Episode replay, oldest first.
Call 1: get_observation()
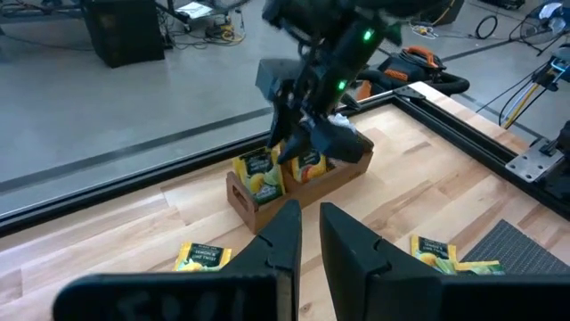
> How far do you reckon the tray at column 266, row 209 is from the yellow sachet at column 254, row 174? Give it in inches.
Around 2.3 in
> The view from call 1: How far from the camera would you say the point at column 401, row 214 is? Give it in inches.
Around 18.3 in
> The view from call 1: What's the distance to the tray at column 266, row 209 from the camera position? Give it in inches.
Around 15.5 in
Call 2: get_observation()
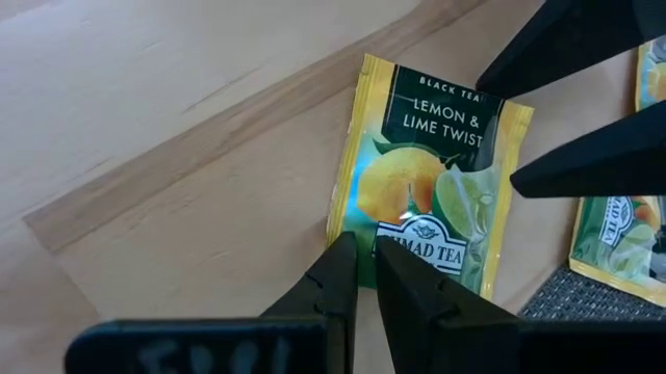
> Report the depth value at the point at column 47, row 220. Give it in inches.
Around 3.1 in
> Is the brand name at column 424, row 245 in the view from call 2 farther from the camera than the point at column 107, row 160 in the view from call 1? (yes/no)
No
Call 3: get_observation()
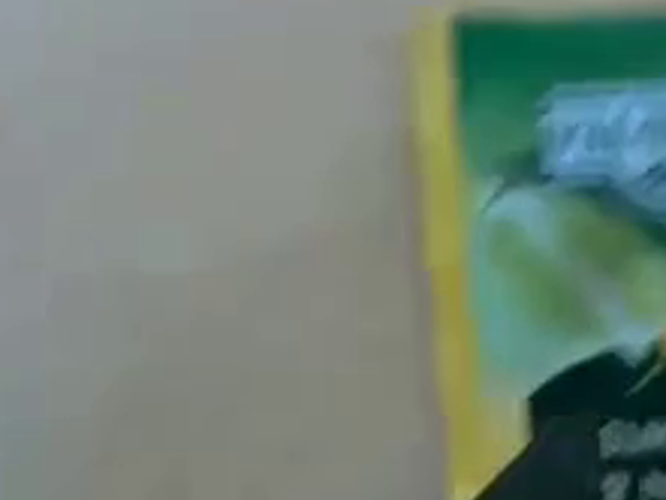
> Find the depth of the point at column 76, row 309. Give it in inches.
Around 5.6 in
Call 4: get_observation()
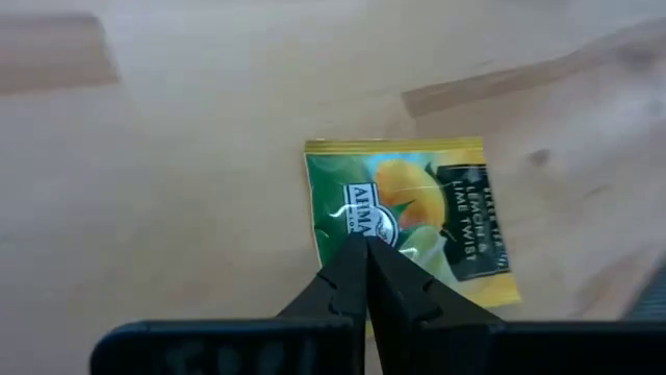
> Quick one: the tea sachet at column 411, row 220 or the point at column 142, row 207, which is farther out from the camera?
The tea sachet at column 411, row 220
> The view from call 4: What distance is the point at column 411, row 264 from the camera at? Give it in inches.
Around 3.3 in
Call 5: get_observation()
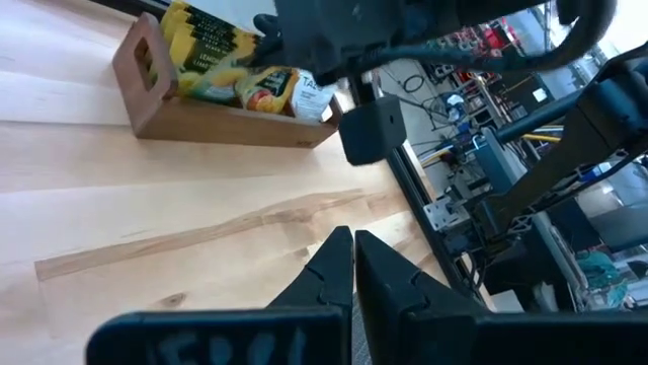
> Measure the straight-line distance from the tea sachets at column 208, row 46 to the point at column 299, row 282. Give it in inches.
Around 9.7 in
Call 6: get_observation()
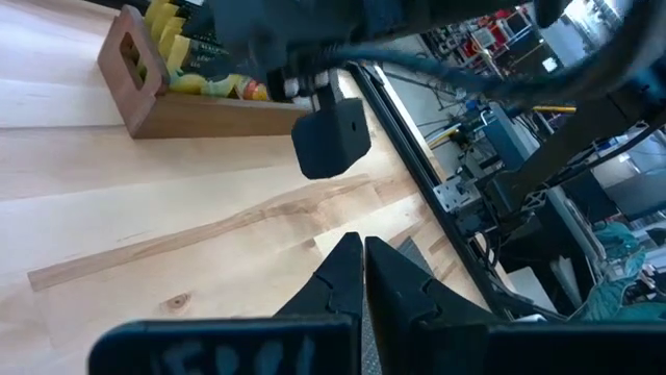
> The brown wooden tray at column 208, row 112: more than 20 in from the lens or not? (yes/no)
No
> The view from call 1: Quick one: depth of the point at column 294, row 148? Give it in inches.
Around 14.9 in
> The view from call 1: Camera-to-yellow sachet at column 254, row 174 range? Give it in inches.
Around 16.6 in
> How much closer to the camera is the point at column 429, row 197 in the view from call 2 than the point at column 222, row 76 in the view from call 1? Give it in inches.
91.2 in
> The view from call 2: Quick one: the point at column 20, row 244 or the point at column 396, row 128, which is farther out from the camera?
The point at column 396, row 128
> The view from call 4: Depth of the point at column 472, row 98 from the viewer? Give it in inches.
Around 5.8 in
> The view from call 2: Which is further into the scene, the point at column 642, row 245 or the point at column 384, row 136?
The point at column 642, row 245
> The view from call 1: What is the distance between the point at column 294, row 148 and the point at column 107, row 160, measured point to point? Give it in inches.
Around 62.5 in
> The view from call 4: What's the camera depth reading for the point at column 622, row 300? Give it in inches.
Around 6.0 in
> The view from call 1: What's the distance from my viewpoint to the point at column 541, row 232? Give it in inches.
Around 18.5 in
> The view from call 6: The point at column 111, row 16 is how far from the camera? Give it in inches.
Around 12.1 in
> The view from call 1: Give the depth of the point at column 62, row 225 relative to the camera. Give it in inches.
Around 15.3 in
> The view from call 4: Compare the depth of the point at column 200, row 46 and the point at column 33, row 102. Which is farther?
The point at column 200, row 46
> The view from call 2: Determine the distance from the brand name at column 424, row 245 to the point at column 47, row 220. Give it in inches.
Around 4.0 in
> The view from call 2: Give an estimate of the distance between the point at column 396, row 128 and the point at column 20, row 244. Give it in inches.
Around 4.0 in
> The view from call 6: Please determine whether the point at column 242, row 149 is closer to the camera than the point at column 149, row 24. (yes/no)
No
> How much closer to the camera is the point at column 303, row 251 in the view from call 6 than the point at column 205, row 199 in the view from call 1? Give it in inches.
4.4 in
